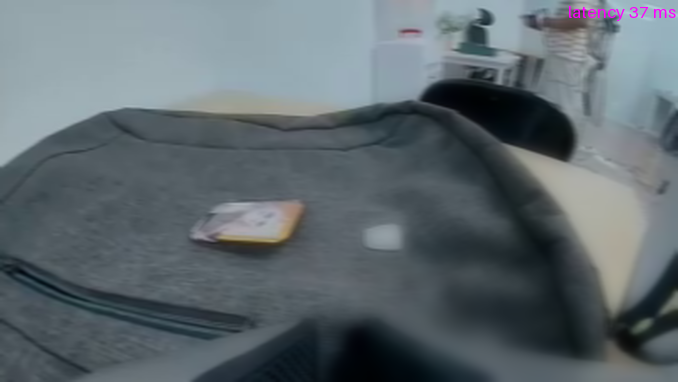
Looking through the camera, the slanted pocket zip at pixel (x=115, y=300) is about 85 mm away.
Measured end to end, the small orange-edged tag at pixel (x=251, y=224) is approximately 56 mm.
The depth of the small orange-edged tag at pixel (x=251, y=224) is 143 mm.
